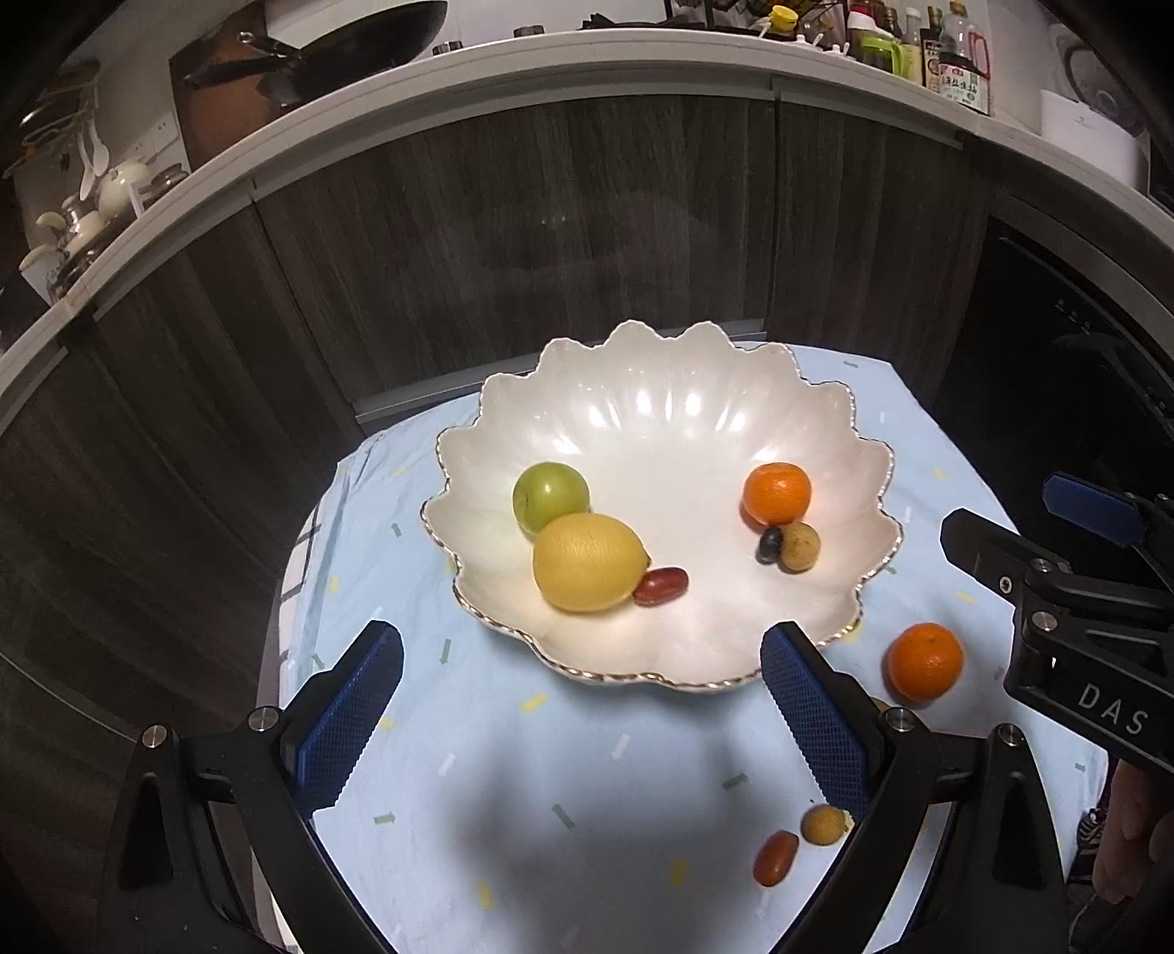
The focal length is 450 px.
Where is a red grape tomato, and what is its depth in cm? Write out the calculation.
Location: (660, 585)
Edges: (633, 591), (688, 582)
Size in the image = sqrt((688 - 633)^2 + (591 - 582)^2) = 56 px
Real size: about 3.2 cm
Distance = focal length * real size / size in the image = 450 * 3.2 / 56 = 25.7 cm
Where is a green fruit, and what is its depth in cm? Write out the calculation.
Location: (551, 495)
Edges: (513, 514), (582, 476)
Size in the image = sqrt((582 - 513)^2 + (514 - 476)^2) = 79 px
Real size: about 4.9 cm
Distance = focal length * real size / size in the image = 450 * 4.9 / 79 = 27.9 cm
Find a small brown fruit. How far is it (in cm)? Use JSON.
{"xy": [799, 547], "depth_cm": 24.0}
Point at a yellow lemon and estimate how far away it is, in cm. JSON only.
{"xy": [587, 561], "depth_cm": 23.0}
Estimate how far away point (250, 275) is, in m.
0.376
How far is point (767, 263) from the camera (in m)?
0.490
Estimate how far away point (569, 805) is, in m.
0.192
